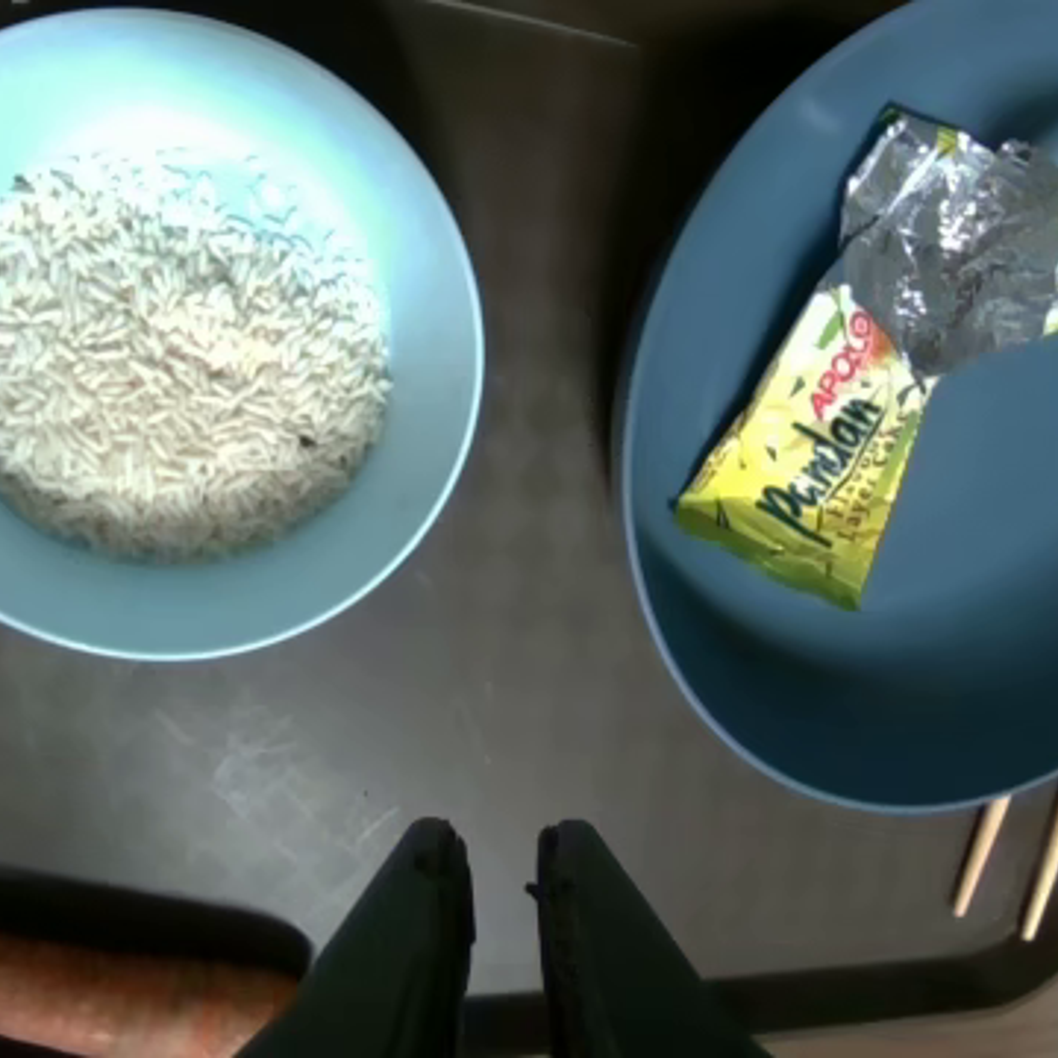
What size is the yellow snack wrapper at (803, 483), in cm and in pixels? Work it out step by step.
True span ≈ 6.8 cm
Endpoints: (760, 566), (883, 335)
Apparent span = √((883 − 760)² + (566 − 335)²) = 262 px
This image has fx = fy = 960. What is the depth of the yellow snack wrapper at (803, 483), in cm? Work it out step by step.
Depth = focal length × true span / apparent span = 960 × 6.8 / 262 = 24.9 cm
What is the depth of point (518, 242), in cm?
23.6
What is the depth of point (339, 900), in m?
0.270
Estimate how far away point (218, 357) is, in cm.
21.3
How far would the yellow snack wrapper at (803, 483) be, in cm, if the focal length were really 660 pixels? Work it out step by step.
Depth = focal length × true span / apparent span = 660 × 6.8 / 262 = 17.1 cm
